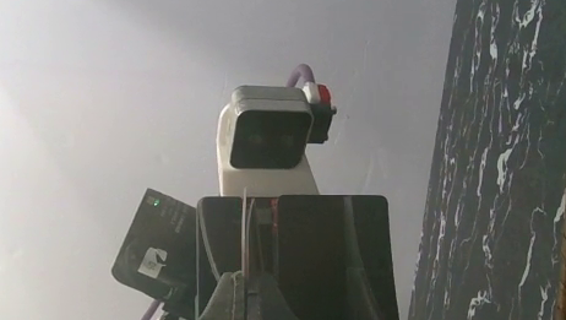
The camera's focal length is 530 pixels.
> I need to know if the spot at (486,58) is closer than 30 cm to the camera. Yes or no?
no
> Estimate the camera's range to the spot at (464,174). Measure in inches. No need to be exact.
25 in or so.
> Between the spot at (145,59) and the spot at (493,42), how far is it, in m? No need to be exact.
~0.50 m
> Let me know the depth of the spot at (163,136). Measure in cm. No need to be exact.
It's about 84 cm away.
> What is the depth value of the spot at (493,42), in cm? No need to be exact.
About 59 cm from the camera.
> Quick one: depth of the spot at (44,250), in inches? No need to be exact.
34 in, roughly.
